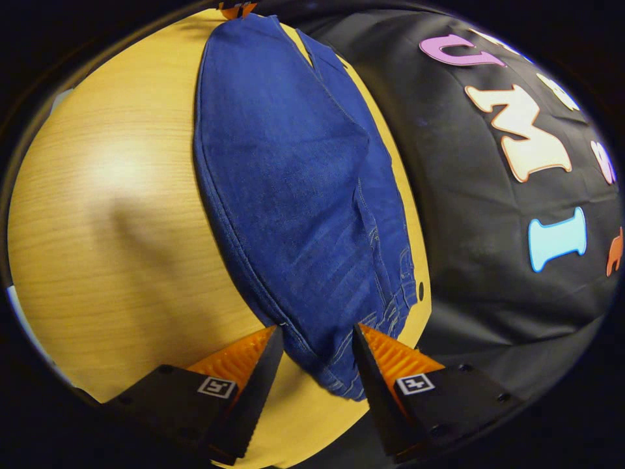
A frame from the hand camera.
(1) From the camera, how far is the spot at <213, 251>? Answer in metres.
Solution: It's roughly 0.107m from the lens.
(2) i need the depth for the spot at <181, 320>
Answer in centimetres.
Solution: It's about 8.3cm away.
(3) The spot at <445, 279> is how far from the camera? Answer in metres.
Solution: It's roughly 0.559m from the lens.
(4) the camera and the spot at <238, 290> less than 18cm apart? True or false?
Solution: True
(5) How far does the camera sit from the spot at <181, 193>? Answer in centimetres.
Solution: Around 9.5cm.
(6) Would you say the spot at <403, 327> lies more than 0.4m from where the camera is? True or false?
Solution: False
